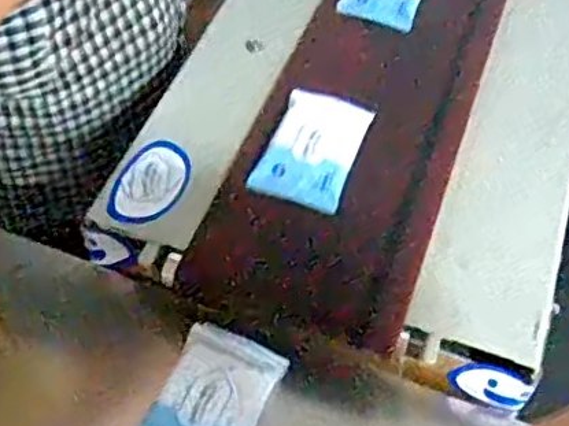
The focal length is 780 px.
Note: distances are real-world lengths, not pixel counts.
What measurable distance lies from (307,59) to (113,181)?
27.7cm

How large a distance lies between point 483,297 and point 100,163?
475 millimetres

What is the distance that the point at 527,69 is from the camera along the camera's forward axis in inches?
37.32

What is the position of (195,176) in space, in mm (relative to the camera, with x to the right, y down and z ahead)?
(-88, -37, 775)

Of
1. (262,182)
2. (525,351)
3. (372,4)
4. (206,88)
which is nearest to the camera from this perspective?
(525,351)

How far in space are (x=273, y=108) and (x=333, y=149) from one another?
0.09 m

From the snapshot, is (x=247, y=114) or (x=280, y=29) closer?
(x=247, y=114)

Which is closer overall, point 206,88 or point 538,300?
point 538,300

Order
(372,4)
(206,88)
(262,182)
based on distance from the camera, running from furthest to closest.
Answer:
(372,4) > (206,88) > (262,182)

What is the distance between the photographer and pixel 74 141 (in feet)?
2.93

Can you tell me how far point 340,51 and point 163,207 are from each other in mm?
302

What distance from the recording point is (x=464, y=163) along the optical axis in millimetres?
783

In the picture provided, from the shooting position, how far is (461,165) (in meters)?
0.78

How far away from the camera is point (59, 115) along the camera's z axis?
850 millimetres

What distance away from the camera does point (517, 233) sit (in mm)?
716

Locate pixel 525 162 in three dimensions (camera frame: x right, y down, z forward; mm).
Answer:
(233, -49, 753)

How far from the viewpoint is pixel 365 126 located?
2.655ft

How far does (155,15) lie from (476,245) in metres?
0.43

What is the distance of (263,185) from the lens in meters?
0.74

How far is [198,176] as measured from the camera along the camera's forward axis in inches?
30.55

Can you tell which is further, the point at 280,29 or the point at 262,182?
the point at 280,29

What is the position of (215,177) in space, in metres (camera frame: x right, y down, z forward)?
(-0.068, -0.035, 0.778)

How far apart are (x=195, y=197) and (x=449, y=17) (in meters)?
0.40
